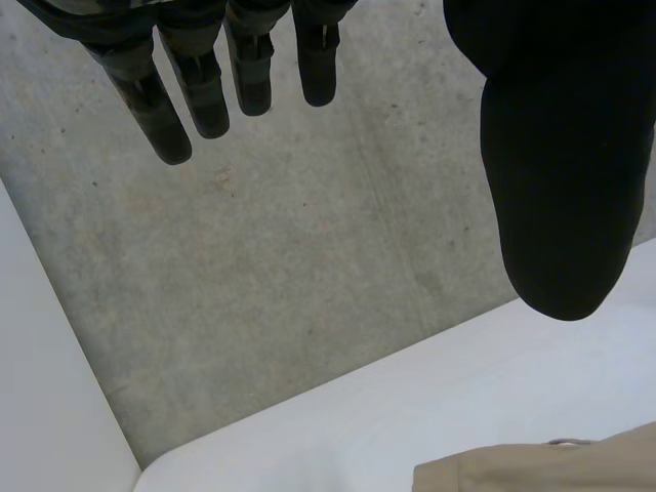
range the surface at (352, 96) to the grey backdrop at pixel (309, 267) - 12 inches
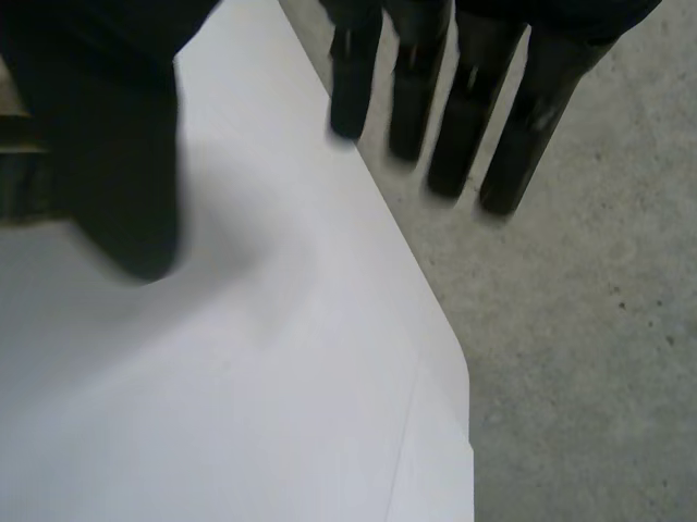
range the surface at (695, 296) to the grey concrete floor at pixel (589, 359) - 6 inches
